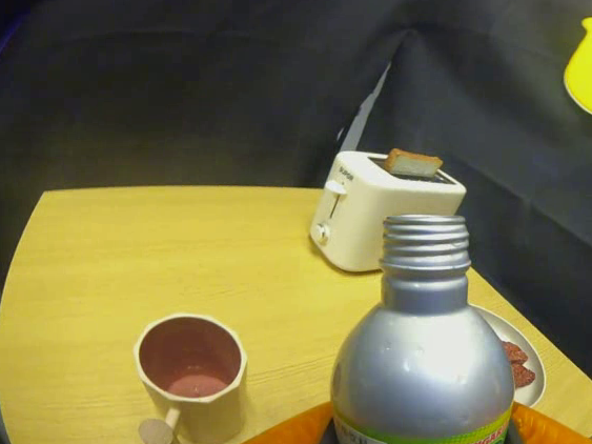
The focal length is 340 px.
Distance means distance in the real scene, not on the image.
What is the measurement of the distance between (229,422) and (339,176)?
0.38 metres

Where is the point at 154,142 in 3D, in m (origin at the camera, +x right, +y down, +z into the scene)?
(-0.394, -0.243, 0.840)

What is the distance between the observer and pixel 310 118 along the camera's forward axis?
949 millimetres

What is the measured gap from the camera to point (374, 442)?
80mm

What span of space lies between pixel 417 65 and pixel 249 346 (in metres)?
0.86

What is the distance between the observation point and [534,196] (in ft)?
1.74

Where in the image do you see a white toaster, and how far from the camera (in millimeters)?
[374, 209], 441 millimeters

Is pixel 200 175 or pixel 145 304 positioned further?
pixel 200 175

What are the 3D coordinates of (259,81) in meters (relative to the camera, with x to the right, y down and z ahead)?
(-0.128, -0.418, 0.844)

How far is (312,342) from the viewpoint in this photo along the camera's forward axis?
366mm

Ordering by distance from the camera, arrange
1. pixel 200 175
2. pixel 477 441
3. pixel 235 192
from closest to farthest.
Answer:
pixel 477 441
pixel 235 192
pixel 200 175

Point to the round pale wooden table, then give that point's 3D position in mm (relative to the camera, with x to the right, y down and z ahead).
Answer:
(166, 247), at (-214, 38, 533)

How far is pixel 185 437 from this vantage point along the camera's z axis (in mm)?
228

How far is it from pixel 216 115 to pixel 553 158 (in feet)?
2.60

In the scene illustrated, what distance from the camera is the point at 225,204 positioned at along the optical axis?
71.6 centimetres

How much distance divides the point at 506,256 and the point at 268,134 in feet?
2.31

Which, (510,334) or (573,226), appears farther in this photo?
(573,226)

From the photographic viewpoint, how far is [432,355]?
0.265 ft

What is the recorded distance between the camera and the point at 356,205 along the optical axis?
0.45 meters

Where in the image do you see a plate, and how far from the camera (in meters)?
(537, 386), 0.274 meters
